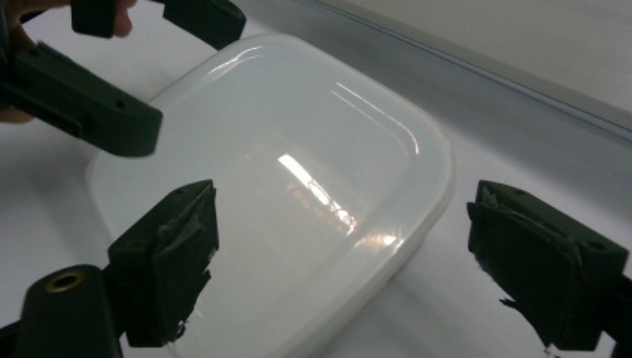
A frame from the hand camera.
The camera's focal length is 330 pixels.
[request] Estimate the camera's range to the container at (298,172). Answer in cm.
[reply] Roughly 19.2 centimetres.
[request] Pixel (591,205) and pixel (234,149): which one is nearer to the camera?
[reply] It's pixel (591,205).
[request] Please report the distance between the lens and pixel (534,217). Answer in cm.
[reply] Roughly 7.3 centimetres from the viewpoint.
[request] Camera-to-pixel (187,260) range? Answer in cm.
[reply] It's roughly 7.3 centimetres from the lens.
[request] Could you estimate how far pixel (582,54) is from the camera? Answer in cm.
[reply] Close to 18.0 centimetres.
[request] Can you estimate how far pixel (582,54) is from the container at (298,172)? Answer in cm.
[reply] approx 17.3 centimetres
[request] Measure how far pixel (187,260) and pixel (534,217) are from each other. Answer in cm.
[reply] Around 7.9 centimetres.
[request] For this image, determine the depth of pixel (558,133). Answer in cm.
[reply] Estimated at 17.5 centimetres.
